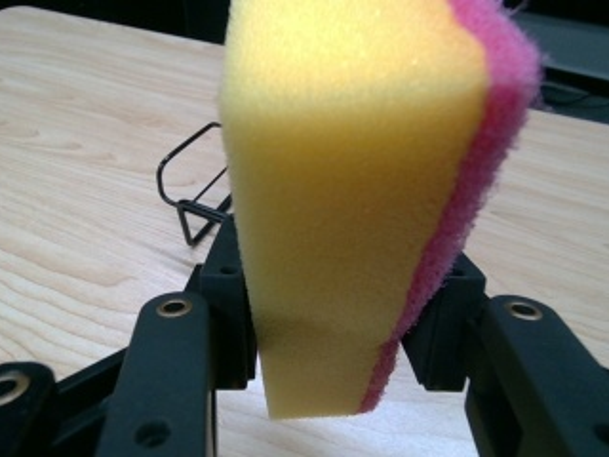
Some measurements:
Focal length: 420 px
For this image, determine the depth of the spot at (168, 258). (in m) About 0.270 metres from the camera.
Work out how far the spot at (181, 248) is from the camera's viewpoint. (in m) Approximately 0.275 metres.
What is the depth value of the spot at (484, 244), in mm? Depth: 287 millimetres.
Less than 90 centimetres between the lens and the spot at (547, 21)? no
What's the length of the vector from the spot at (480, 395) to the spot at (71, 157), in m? I get 0.364 metres.
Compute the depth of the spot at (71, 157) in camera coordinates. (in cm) It's roughly 34.2 centimetres from the lens.
